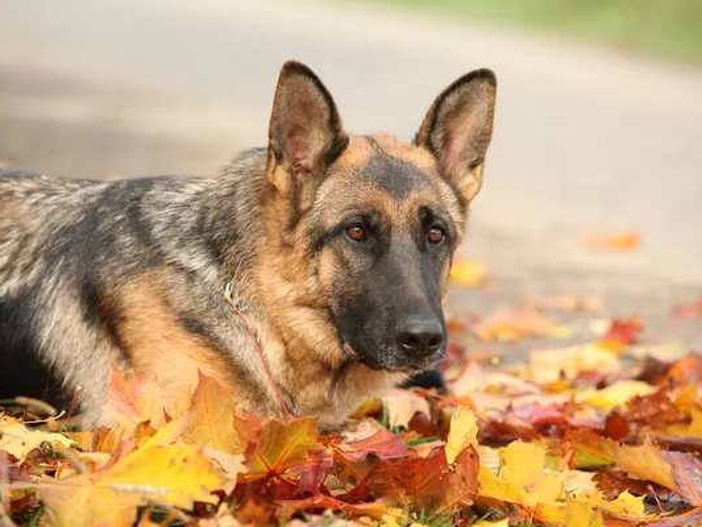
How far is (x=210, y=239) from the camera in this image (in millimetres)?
4158

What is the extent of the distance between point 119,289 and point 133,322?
0.15 m

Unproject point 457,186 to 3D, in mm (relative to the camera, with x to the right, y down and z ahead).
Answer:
(450, -325, 4462)

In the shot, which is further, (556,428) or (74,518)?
(556,428)

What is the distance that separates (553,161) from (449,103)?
878 centimetres

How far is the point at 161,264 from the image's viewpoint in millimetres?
4067

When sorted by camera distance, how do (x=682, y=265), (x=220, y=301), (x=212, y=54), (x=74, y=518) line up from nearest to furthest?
(x=74, y=518) < (x=220, y=301) < (x=682, y=265) < (x=212, y=54)

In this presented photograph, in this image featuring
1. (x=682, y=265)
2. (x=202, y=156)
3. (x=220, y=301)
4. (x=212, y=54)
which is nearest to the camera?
(x=220, y=301)

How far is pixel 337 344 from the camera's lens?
403cm

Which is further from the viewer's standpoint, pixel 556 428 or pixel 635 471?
pixel 556 428

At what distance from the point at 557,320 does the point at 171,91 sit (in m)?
10.4

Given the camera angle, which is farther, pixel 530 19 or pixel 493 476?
pixel 530 19

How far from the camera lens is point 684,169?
1248 cm

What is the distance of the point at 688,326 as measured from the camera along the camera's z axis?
7534 mm

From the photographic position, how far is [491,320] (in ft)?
22.7

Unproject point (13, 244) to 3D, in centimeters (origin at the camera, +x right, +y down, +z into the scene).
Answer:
(-139, -8, 433)

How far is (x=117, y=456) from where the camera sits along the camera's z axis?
9.52 feet

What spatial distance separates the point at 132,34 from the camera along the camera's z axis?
21548 mm

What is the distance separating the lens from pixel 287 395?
13.4 feet

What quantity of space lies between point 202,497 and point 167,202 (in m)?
1.77

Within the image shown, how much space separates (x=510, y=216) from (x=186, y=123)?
16.8 ft

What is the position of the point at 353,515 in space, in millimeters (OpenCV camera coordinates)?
(8, 753, 3155)

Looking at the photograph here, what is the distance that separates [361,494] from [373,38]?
18434 millimetres
